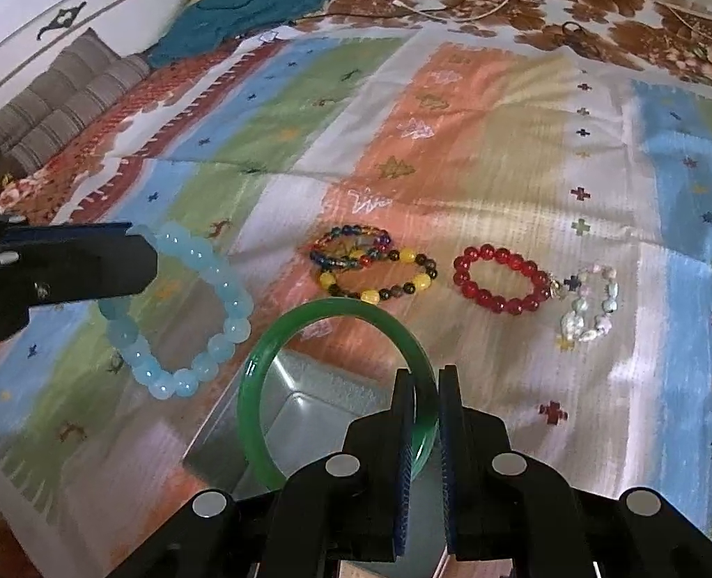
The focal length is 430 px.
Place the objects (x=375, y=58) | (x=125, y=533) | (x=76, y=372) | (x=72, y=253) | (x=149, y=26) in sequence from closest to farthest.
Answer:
(x=72, y=253)
(x=125, y=533)
(x=76, y=372)
(x=375, y=58)
(x=149, y=26)

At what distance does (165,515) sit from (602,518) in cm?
27.1

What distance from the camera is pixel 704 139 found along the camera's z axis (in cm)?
39.0

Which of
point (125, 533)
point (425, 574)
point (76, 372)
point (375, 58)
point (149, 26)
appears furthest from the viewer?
point (149, 26)

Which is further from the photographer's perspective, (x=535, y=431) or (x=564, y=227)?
(x=564, y=227)

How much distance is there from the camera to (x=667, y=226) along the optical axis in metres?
0.318

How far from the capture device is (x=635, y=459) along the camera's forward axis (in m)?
0.210

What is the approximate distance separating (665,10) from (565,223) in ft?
2.339

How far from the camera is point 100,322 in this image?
352mm

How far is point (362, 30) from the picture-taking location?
2.240ft

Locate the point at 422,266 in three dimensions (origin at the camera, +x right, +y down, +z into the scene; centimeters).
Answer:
(5.4, -1.8, 34.5)

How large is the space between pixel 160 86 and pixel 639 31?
91.7 cm

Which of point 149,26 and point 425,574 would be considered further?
point 149,26

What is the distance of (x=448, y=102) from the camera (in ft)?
1.605

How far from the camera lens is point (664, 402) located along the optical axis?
0.233 m

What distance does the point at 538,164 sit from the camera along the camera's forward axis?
39.2 centimetres

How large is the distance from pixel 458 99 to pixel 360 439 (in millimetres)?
496

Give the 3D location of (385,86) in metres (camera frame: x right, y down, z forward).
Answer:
(0.032, -0.271, 0.529)

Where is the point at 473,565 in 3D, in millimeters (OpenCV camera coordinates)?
(58, 154, 194)

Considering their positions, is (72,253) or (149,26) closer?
(72,253)

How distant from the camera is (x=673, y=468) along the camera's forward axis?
0.203 metres

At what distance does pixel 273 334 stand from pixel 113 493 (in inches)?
8.63

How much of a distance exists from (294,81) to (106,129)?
1.169 feet
